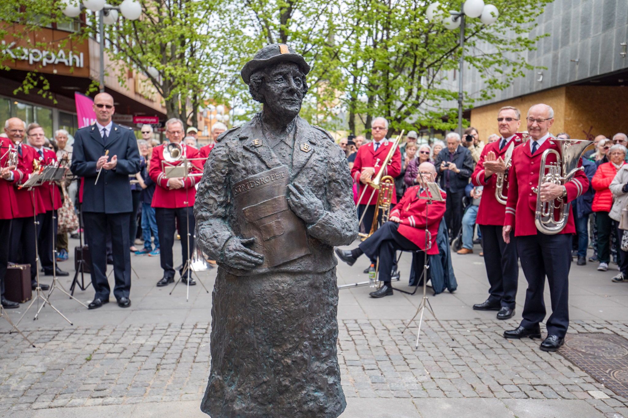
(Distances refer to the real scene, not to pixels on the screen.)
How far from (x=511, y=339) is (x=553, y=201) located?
1.43m

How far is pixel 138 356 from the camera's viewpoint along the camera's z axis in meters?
4.94

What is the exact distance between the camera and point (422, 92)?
61.2ft

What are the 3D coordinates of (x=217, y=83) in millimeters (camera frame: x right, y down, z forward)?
(-3250, -4237, 18547)

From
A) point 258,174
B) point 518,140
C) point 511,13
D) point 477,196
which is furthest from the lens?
point 511,13

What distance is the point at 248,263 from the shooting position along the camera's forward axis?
269 cm

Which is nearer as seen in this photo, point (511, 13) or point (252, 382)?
point (252, 382)

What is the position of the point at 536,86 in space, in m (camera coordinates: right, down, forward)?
(7.64, -4.22, 18.92)

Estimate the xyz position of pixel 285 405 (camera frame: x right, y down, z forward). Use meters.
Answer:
(-0.15, 1.01, 2.82)

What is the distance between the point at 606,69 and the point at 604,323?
10.6 m

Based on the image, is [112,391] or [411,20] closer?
[112,391]

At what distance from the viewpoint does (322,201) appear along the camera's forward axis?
9.55ft

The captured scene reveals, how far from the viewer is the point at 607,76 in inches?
585

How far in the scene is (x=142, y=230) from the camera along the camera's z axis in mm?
11422

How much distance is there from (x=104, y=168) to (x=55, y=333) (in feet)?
6.22

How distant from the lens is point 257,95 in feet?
9.55

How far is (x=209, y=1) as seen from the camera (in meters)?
16.3

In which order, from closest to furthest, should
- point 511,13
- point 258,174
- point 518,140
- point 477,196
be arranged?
point 258,174 → point 518,140 → point 477,196 → point 511,13

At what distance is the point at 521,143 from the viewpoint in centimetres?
589

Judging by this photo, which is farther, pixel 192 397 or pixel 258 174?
pixel 192 397

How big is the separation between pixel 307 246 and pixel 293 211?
0.21m

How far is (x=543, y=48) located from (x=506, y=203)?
48.1 feet

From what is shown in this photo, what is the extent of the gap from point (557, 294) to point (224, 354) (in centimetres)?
363
